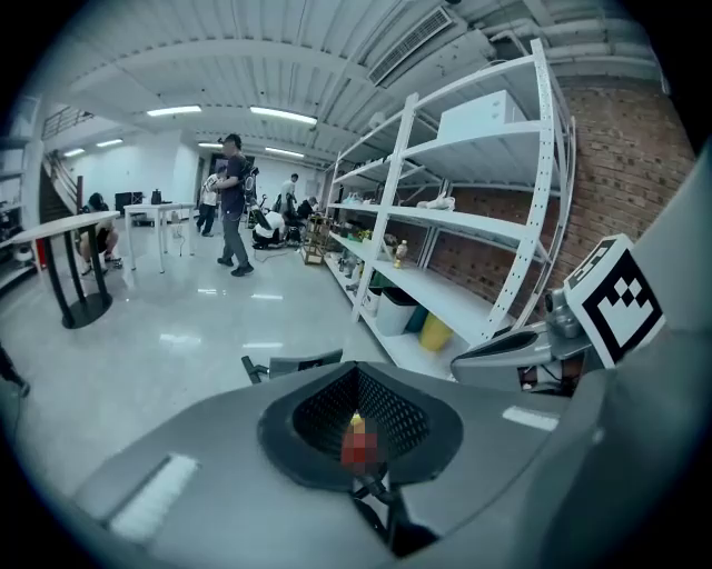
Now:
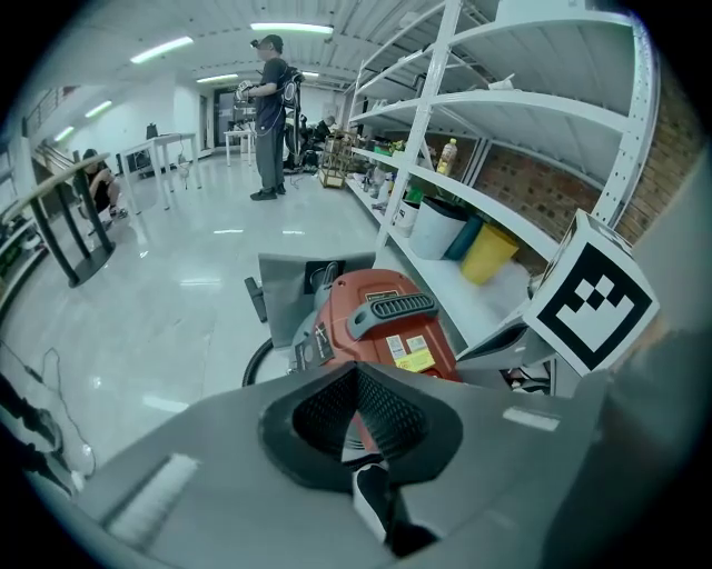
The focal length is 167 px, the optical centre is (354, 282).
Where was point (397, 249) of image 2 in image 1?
[366, 326]
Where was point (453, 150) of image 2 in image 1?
[404, 249]
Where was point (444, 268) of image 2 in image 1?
[404, 341]
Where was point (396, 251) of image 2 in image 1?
[366, 328]
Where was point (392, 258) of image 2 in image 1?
[363, 333]
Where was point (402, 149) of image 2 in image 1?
[369, 238]
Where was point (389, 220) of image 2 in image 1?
[359, 302]
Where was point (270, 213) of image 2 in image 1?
[259, 292]
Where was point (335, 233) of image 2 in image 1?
[315, 313]
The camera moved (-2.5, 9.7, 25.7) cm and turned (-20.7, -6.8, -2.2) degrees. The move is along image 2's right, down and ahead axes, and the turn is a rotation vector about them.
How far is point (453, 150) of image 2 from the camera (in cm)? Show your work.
Match in image 1: (404, 249)
Lens distortion: too large to triangulate
Depth by eye ≈ 65.5 cm
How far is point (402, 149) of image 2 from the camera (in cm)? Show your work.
Match in image 1: (369, 238)
Lens distortion: too large to triangulate
Depth by eye ≈ 129.1 cm
